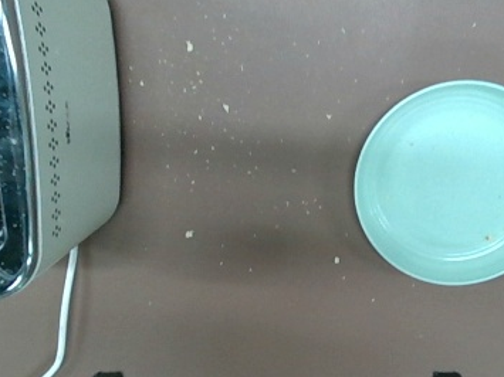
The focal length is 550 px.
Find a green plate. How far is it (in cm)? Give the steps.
Location: (462, 173)
Edge pixels: (460, 81), (460, 284)
Size in the image = 284 - 81 = 203 px
True size ≈ 20.0 cm
Depth = focal length × true size / size in the image = 550 × 20.0 / 203 = 54.2 cm
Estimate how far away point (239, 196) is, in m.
0.548
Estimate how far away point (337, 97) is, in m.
0.522
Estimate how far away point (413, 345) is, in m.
0.583
